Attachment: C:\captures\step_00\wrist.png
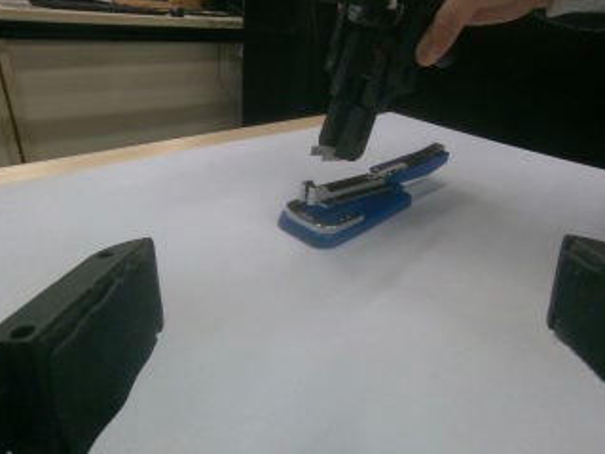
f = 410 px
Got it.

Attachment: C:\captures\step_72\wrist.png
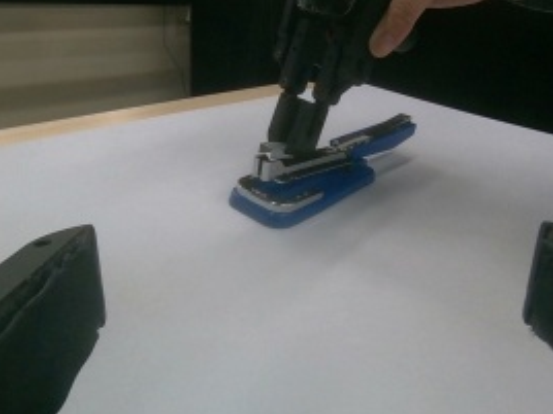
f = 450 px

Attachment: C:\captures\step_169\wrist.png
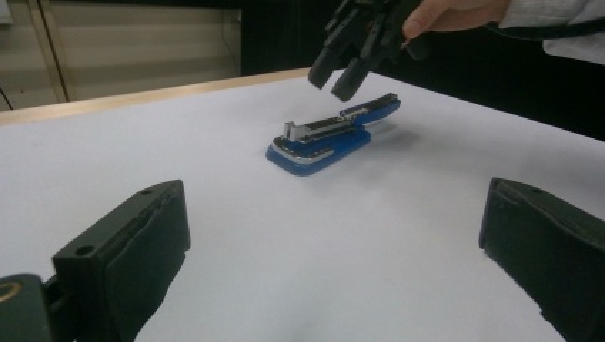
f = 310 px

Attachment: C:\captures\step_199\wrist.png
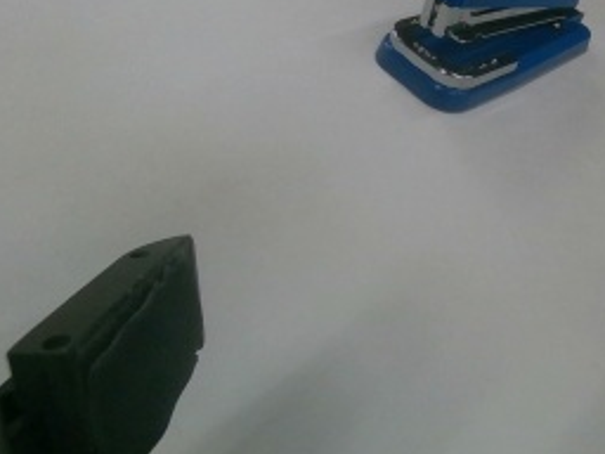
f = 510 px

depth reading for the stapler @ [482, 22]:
23.8 centimeters.
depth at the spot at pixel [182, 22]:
25.3 centimeters.
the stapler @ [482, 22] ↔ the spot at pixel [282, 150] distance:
12.1 centimeters.
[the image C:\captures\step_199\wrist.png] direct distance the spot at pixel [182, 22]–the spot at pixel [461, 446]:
22.0 centimeters.
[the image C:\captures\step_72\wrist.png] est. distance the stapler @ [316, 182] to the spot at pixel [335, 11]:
12.2 centimeters.
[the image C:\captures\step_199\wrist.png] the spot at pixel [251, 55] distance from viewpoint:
24.3 centimeters.
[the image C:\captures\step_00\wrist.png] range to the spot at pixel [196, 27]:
130.2 centimeters.
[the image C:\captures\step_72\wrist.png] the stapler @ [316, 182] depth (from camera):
34.7 centimeters.
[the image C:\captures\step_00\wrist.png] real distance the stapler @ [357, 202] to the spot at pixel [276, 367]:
17.7 centimeters.
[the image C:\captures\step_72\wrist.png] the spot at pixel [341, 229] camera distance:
32.1 centimeters.
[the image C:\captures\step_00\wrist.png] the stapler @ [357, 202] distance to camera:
34.8 centimeters.
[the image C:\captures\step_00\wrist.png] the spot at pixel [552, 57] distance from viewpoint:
69.5 centimeters.
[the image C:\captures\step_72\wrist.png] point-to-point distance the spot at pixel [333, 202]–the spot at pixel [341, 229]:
3.4 centimeters.
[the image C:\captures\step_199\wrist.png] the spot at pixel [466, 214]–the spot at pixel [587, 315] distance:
5.7 centimeters.
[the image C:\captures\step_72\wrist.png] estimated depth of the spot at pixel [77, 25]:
140.2 centimeters.
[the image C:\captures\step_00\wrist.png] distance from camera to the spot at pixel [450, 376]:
21.3 centimeters.
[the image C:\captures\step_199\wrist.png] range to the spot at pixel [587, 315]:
17.0 centimeters.
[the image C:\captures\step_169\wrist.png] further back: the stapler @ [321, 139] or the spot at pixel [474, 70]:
The spot at pixel [474, 70].
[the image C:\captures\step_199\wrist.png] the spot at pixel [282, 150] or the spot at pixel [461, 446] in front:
The spot at pixel [461, 446].
